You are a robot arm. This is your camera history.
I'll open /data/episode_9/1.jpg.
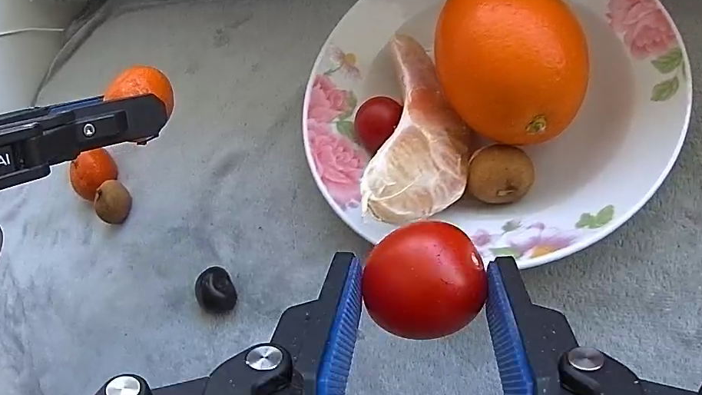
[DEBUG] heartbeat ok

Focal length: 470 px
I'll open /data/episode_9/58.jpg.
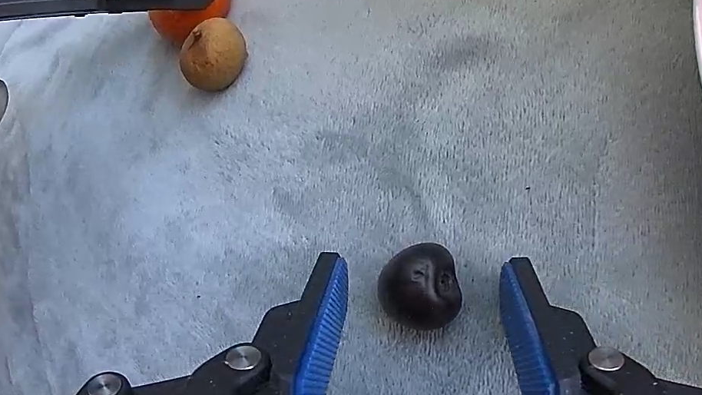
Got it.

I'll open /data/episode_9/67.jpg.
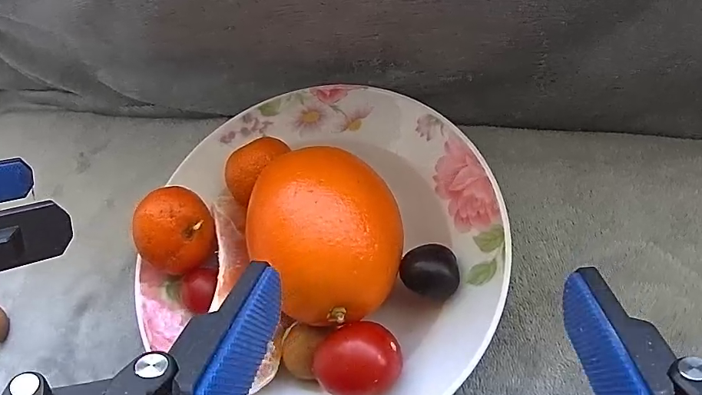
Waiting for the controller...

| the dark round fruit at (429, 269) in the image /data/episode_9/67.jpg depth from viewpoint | 18 centimeters |
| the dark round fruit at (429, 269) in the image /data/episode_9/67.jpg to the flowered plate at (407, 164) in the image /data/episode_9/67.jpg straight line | 6 centimeters |
